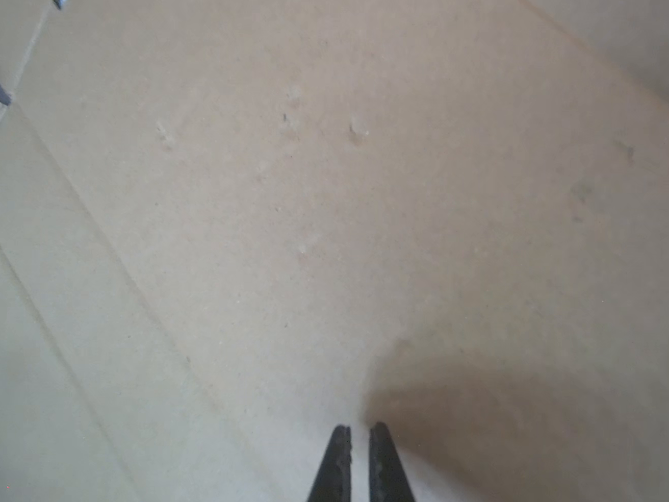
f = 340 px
Q1. Let me know the depth of pixel x=215, y=370.
A1. Pixel x=215, y=370 has a depth from the camera of 0.132 m.

Q2. From the camera, how far is pixel x=426, y=226?
A2. Pixel x=426, y=226 is at a depth of 0.097 m.

Q3. So how far away from us is pixel x=495, y=320 in this picture?
A3. The distance from the camera to pixel x=495, y=320 is 0.090 m.

Q4. Determine whether pixel x=71, y=27 is positioned at a distance of less than 0.09 m from the camera. (Y/N)
A4. N

Q5. Give me the range from the camera to pixel x=622, y=220.
A5. The picture puts pixel x=622, y=220 at a depth of 0.078 m.

Q6. Between pixel x=215, y=370 and pixel x=320, y=407, how far is it?
A6. Going straight from pixel x=320, y=407 to pixel x=215, y=370 covers 0.044 m.

Q7. Who is nearer to the camera, pixel x=320, y=407 or pixel x=52, y=222?
A7. Out of pixel x=320, y=407 and pixel x=52, y=222, closest to the camera is pixel x=320, y=407.

Q8. Pixel x=495, y=320 from pixel x=71, y=27, distance?
A8. The actual distance between pixel x=495, y=320 and pixel x=71, y=27 is close to 0.208 m.

